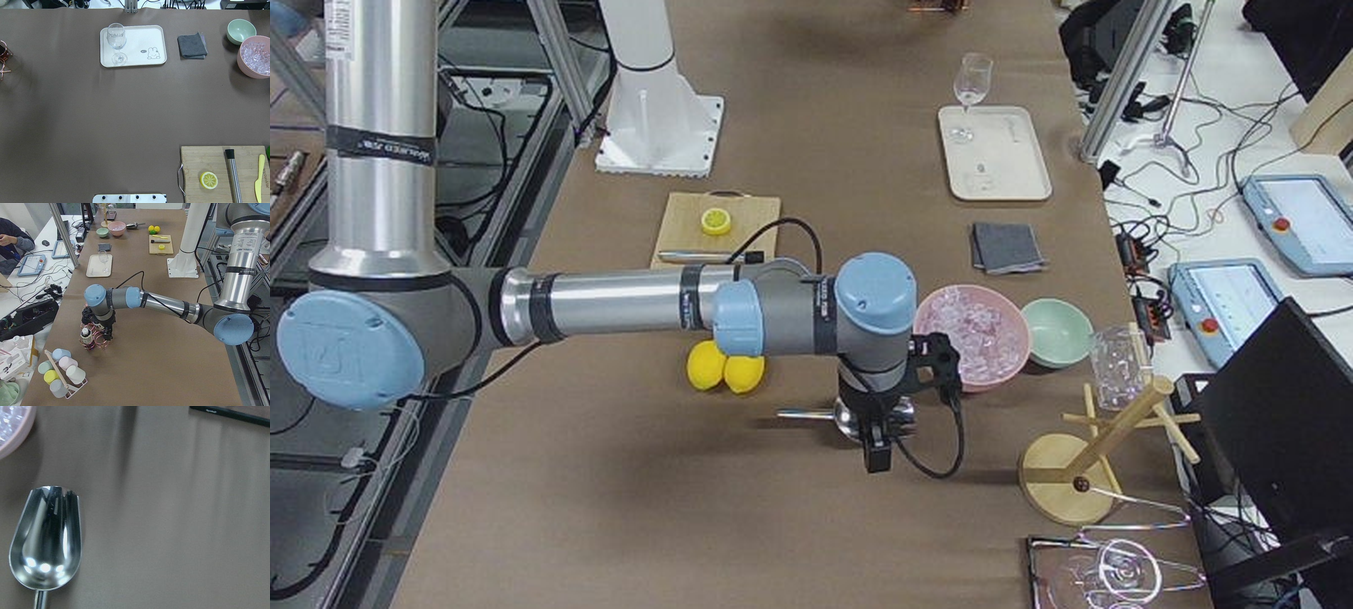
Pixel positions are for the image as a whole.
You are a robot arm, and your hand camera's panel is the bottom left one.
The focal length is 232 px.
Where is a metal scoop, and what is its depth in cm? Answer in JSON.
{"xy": [47, 542], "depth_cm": 33.0}
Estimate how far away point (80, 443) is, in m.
0.36
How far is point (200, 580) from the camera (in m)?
0.36
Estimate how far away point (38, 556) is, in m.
0.33
